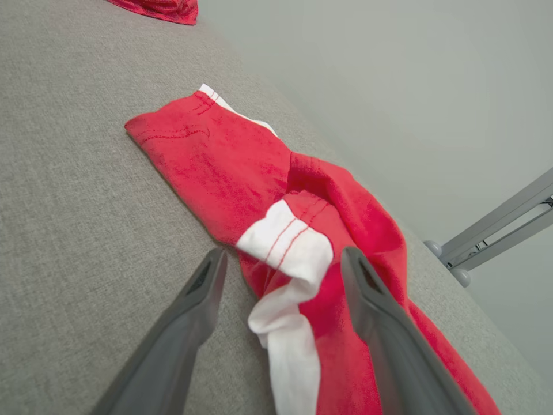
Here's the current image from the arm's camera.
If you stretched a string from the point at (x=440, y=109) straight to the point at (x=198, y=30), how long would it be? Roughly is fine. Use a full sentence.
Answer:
In the real scene, the point at (x=440, y=109) and the point at (x=198, y=30) are separated by 40 cm, point to point.
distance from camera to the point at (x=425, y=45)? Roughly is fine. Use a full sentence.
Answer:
The depth at the point at (x=425, y=45) is 49 cm.
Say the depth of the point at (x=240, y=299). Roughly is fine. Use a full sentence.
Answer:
Looking through the camera, the point at (x=240, y=299) is about 15 cm away.
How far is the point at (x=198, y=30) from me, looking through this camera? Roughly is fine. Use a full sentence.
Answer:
Relative to the camera, the point at (x=198, y=30) sits at a depth of 39 cm.
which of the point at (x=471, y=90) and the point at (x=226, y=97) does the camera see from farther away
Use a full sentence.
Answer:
Of the point at (x=471, y=90) and the point at (x=226, y=97), the more remote from the camera is the point at (x=471, y=90).
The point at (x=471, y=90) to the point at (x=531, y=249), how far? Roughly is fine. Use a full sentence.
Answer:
The Euclidean distance from the point at (x=471, y=90) to the point at (x=531, y=249) measures 27 cm.
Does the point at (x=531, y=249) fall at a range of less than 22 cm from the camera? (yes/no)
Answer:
no
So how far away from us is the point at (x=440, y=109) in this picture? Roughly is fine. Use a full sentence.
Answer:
The distance between the lens and the point at (x=440, y=109) is 49 cm.
